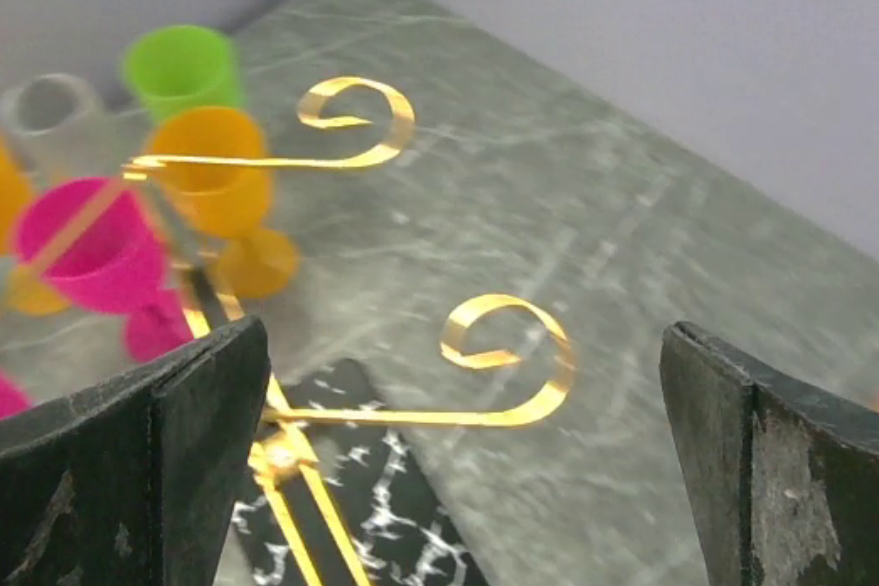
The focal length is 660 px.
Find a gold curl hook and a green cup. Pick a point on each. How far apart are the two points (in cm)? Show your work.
Gold curl hook: at (568, 362), depth ≈ 57.6 cm
Green cup: at (179, 68), depth ≈ 56.1 cm
Offset across the image ≈ 41.8 cm
Depth offset = 57.6 - 56.1 = 1.5 cm
Distance = sqrt(offset across the image^2 + depth offset^2) = sqrt(41.8^2 + 1.5^2) = 41.8 cm
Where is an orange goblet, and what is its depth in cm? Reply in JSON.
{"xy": [224, 199], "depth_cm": 48.2}
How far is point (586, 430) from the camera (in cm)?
55.8
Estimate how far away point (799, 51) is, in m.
0.568
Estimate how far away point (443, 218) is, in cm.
66.1
